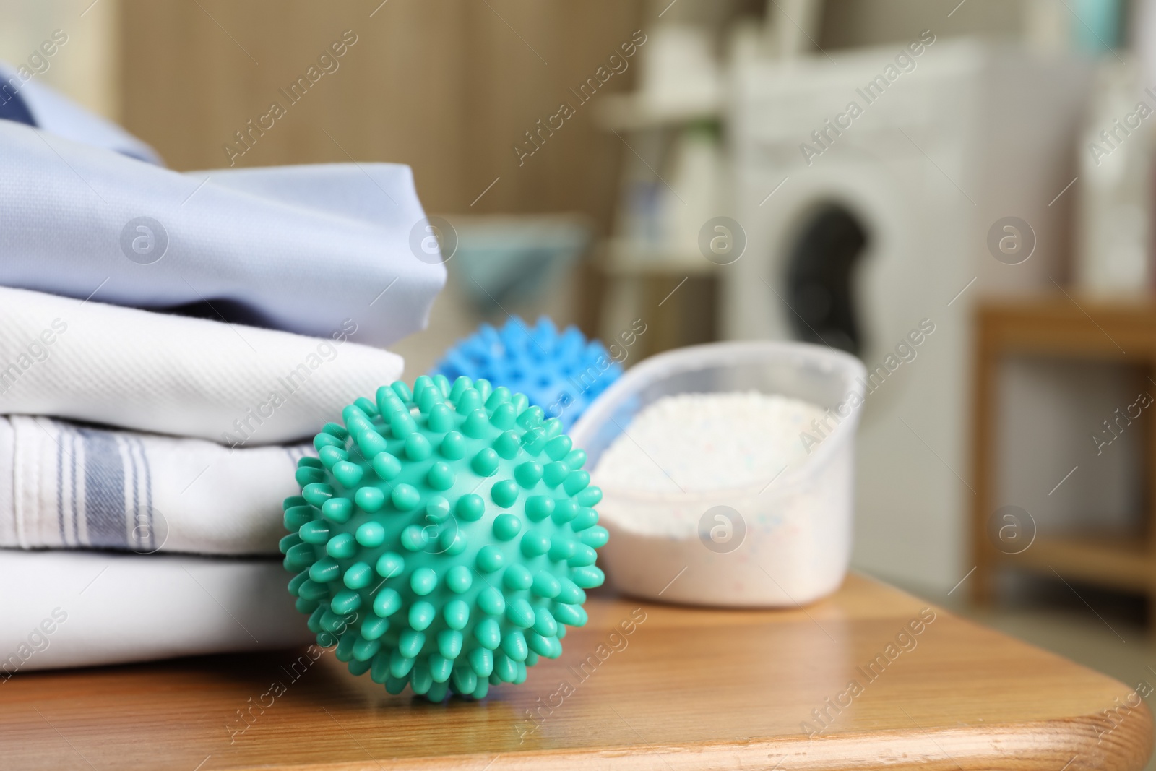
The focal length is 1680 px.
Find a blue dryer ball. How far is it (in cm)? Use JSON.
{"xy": [537, 364], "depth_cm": 48.3}
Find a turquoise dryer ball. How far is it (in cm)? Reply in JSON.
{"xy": [443, 537], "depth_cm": 35.0}
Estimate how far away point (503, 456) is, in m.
0.363
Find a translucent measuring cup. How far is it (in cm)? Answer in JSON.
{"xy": [734, 519], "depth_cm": 44.8}
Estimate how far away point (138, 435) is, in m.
0.387
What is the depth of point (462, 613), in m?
0.349
